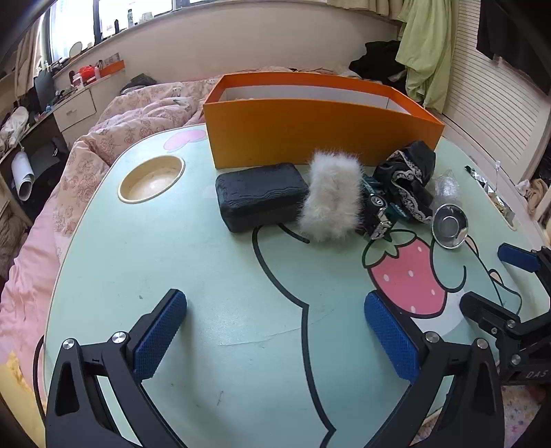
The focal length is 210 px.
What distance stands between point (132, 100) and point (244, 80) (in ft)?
2.285

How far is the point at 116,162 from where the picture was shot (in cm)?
21.7

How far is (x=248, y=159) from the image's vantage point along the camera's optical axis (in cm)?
18.5

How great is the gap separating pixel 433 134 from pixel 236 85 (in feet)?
0.790

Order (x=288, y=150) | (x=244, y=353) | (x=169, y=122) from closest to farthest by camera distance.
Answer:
(x=244, y=353)
(x=288, y=150)
(x=169, y=122)

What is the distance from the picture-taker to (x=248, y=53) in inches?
37.40

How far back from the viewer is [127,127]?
376 mm

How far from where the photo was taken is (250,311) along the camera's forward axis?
110 mm

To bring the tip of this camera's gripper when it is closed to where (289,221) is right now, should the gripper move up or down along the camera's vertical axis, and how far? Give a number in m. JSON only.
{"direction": "up", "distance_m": 0.041}

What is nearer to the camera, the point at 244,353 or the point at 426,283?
the point at 244,353

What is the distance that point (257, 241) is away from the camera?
0.140 meters

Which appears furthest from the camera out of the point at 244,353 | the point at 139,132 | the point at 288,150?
the point at 139,132

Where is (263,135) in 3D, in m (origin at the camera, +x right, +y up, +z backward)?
(-0.009, 0.079, -0.165)

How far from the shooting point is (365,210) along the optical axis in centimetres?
12.9

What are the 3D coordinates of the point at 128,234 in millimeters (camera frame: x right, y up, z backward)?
(-118, -3, -142)

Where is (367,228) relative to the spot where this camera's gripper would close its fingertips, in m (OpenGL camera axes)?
(0.063, 0.036, -0.003)

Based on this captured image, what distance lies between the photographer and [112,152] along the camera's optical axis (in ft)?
1.184

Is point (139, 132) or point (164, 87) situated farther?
point (164, 87)

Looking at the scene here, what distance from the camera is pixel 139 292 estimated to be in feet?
0.370

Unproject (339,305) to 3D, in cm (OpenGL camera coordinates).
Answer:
(3.7, -4.2, -11.2)

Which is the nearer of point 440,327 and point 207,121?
point 440,327

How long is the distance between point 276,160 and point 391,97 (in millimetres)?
216

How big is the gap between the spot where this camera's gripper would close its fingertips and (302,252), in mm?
28

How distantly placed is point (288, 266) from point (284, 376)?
2.56 inches

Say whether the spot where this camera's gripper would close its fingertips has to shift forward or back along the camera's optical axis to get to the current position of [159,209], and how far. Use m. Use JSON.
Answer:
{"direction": "forward", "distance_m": 0.028}

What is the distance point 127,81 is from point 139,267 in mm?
1533

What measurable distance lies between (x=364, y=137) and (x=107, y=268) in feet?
0.791
